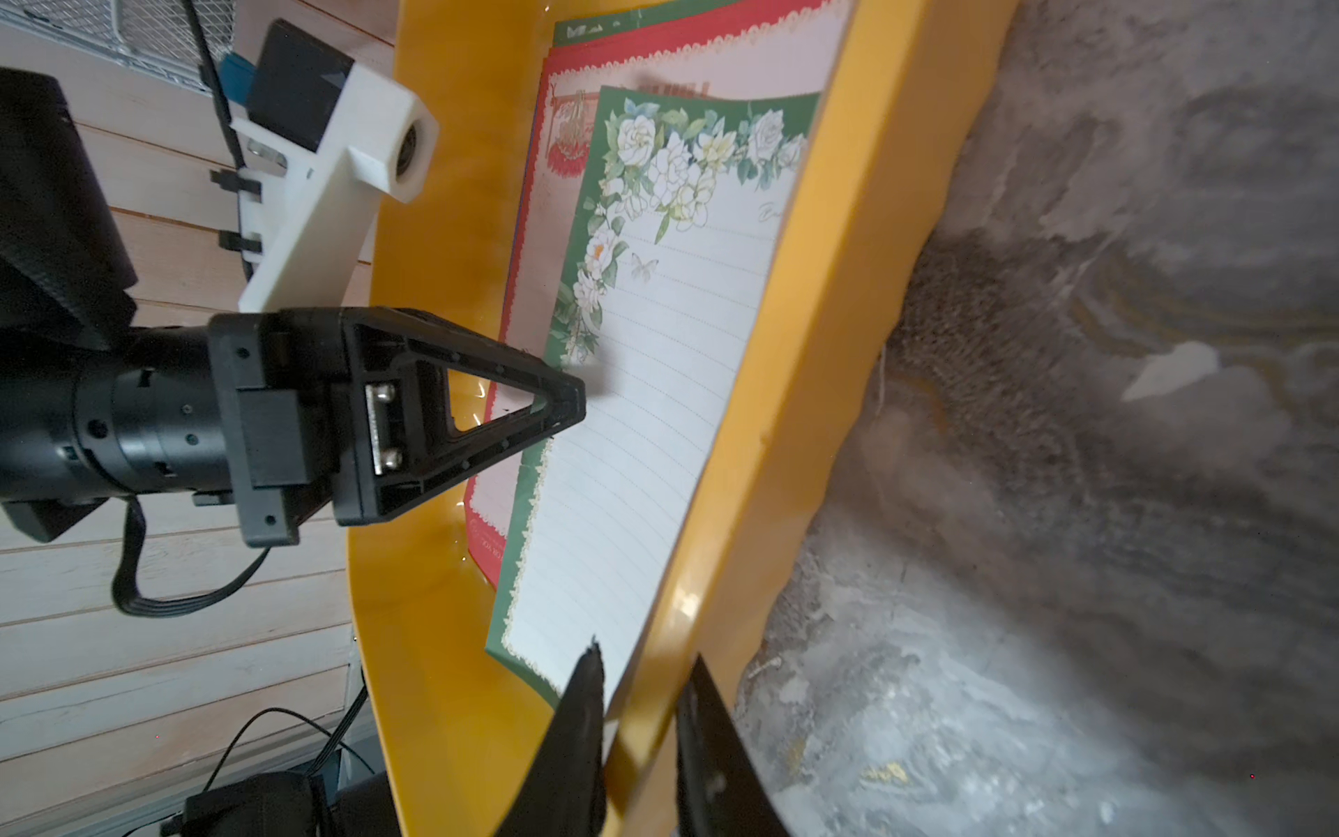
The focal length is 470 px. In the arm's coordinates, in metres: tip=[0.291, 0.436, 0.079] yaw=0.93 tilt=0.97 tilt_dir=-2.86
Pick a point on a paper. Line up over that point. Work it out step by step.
Paper: at (694, 167)
Spot straight below the gripper: (804, 611)
Gap right in the picture ≈ -0.026 m
Gap up in the picture ≈ 0.127 m
Picture right, in the arm's axes = (cos(yaw), sin(yaw)) = (cos(0.93), sin(0.93)) = (0.598, 0.802)
Picture up, in the arm's axes = (-sin(yaw), cos(yaw)) = (-0.802, 0.598)
Move = gap right × picture right + gap up × picture up = -0.026 × (0.598, 0.802) + 0.127 × (-0.802, 0.598) = (-0.117, 0.055) m
Target = tip + move = (0.291, 0.436) + (-0.117, 0.055) = (0.174, 0.491) m
Length of the move = √((-0.117)² + 0.055²) = 0.129 m
Already lined up (within 0.02 m)? 0.129 ≥ 0.02, so no
